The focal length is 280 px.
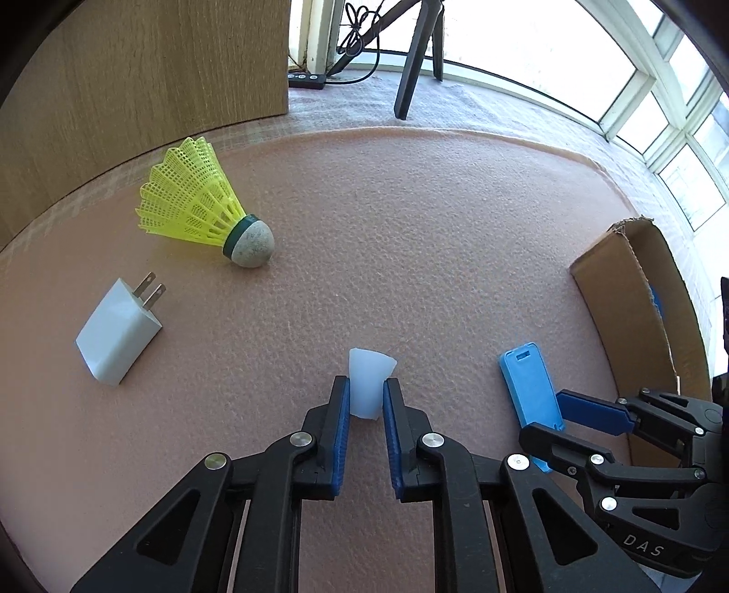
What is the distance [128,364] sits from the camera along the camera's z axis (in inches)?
4.24

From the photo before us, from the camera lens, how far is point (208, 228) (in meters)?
0.124

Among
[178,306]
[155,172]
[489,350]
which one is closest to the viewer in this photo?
[155,172]

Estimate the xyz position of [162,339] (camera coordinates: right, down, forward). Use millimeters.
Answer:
(-110, 16, 122)

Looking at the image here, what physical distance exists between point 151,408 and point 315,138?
224 millimetres

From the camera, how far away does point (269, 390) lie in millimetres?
125

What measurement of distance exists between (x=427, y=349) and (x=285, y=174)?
152 mm

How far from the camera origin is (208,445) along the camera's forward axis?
108 millimetres

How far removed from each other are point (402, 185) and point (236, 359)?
160 mm

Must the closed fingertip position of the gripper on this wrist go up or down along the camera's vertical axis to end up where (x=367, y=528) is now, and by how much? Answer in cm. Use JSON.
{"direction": "down", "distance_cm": 7.0}

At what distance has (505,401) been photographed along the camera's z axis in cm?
14.2

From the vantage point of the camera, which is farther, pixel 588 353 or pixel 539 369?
pixel 588 353

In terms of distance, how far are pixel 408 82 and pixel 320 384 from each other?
28.4 centimetres

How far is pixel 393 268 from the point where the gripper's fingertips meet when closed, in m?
0.068

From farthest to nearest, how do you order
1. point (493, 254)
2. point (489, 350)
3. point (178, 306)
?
point (493, 254), point (489, 350), point (178, 306)

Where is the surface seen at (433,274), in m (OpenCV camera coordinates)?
(0.041, -0.021, 0.165)

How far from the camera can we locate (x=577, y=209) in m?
0.239

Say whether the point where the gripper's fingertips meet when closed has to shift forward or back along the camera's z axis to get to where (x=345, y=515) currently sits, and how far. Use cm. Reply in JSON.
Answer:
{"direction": "back", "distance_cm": 2.3}

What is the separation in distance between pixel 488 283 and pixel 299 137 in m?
0.186

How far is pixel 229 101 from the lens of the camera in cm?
17.8

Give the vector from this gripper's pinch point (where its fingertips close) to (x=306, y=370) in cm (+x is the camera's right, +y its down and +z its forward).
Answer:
(-2.9, -0.6, 0.1)

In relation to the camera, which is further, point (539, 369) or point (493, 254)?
point (493, 254)

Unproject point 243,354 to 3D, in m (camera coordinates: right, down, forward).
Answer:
(-0.061, 0.022, 0.129)

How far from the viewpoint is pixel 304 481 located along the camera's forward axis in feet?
0.219

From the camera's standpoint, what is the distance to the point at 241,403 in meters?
0.120

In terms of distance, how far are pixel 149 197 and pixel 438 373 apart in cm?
17.9

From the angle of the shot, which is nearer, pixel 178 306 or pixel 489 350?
pixel 178 306
